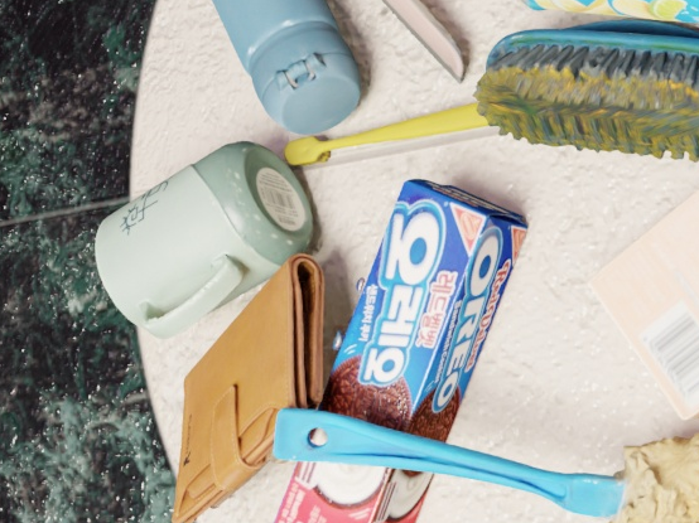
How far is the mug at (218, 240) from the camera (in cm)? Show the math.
Edges: (109, 296), (300, 180)
Actual size ≈ 13.0 cm
Size in pixels = sqrt((300 - 109)^2 + (296 - 180)^2) = 223 px
Focal length ≈ 1160 px
Distance from the camera = focal length * actual size / size in pixels = 1160 * 13.0 / 223 = 67.6 cm
